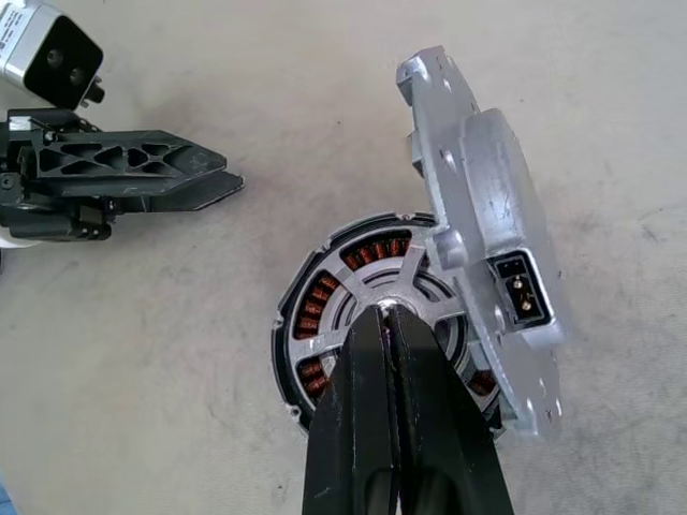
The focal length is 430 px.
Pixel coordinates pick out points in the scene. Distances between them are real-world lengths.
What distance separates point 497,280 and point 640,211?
0.362ft

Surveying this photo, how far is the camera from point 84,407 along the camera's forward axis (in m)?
0.187

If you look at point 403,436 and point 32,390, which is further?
point 32,390

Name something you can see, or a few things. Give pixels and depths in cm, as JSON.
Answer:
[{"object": "spoked rotor", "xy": [365, 282], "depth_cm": 12.2}, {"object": "motor housing", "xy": [306, 321], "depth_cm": 12.1}]

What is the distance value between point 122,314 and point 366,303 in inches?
5.64

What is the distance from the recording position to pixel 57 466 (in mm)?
176

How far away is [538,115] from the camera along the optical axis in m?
0.182

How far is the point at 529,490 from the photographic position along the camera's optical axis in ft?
0.414

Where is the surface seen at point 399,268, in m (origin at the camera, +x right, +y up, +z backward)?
(0.017, -0.004, -0.121)

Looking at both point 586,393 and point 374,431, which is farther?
point 586,393

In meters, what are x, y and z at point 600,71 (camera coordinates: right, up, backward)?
(0.112, 0.078, -0.182)

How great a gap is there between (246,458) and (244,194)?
121 millimetres

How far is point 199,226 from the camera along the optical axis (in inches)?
8.46

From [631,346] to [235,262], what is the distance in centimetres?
15.7

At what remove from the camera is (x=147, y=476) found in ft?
0.539

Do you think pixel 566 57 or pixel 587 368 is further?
pixel 566 57

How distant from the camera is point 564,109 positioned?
18.0 centimetres

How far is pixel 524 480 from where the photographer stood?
0.419 feet
